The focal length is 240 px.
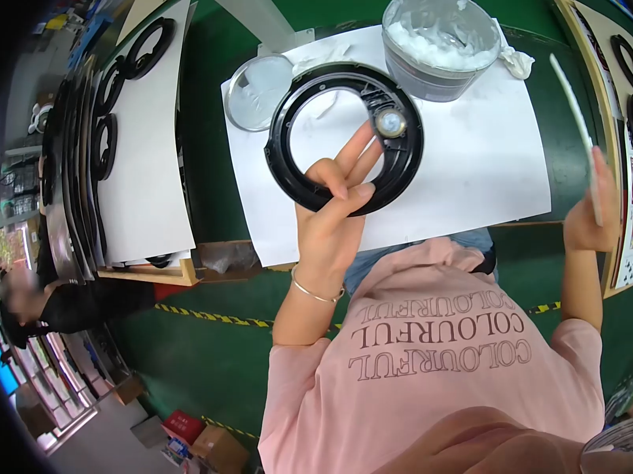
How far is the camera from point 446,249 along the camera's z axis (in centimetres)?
36.1

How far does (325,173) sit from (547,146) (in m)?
0.34

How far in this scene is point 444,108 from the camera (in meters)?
0.26

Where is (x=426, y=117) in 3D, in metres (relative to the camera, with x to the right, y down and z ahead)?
(0.142, -0.160, 0.270)

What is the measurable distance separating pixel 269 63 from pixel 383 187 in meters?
0.29

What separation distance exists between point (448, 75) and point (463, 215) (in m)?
0.19

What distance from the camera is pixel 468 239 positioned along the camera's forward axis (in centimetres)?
40.2

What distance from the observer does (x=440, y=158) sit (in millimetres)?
279

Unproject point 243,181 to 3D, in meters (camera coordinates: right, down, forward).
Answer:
(-0.118, -0.087, 0.370)

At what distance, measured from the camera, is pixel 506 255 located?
85.4 centimetres

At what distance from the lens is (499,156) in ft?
0.81

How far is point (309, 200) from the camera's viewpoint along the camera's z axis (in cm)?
20.7

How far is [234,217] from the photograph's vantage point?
39.7 centimetres

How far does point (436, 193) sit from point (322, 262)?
0.18m

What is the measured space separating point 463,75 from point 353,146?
0.466 feet

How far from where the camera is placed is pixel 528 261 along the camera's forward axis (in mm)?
873

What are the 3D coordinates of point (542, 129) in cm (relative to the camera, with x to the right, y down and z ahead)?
(32.5, -16.3, 21.3)
